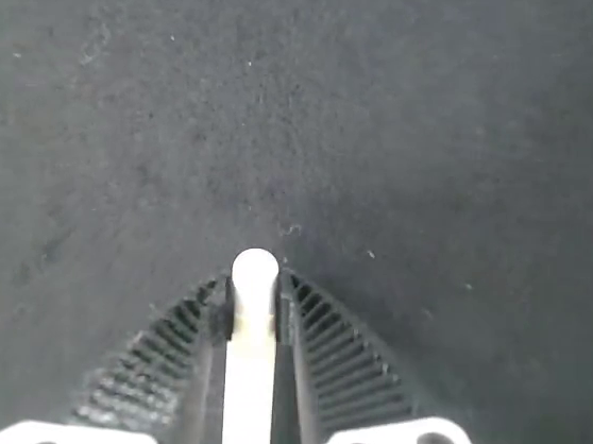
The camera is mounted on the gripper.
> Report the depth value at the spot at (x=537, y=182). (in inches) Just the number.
5.8
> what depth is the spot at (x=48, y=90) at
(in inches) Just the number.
6.4
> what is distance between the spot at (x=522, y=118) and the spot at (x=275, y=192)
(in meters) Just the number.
0.080
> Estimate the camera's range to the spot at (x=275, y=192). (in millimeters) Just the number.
153
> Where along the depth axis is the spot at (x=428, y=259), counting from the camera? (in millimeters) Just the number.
149
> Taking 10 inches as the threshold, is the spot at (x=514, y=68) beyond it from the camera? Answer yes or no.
no
